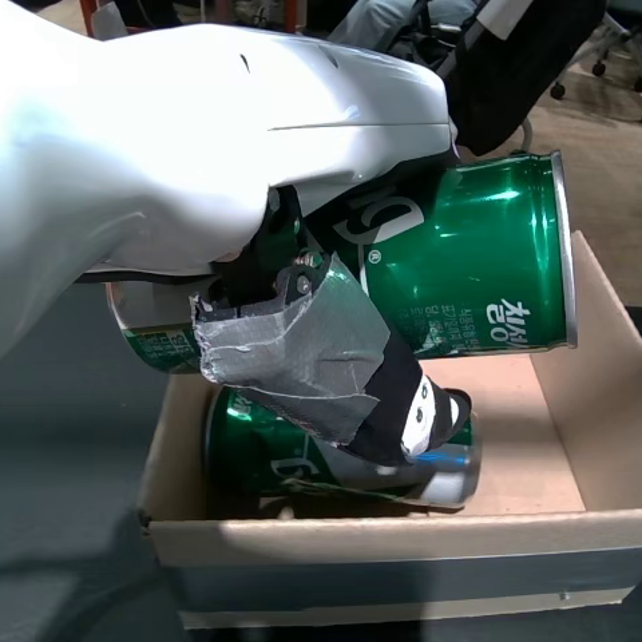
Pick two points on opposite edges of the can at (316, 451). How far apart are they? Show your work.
Real span ≈ 13.3 cm
Edges: (204, 436), (477, 474)
Apparent span = sqrt((477 - 204)^2 + (474 - 436)^2) = 276 px
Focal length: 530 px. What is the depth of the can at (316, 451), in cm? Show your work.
Distance = focal length * real span / apparent span = 530 * 13.3 / 276 = 25.5 cm
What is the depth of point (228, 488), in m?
0.264
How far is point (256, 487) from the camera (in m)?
0.261
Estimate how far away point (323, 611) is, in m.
0.237
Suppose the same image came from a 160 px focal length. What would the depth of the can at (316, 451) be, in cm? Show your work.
Distance = focal length * real span / apparent span = 160 * 13.3 / 276 = 7.7 cm
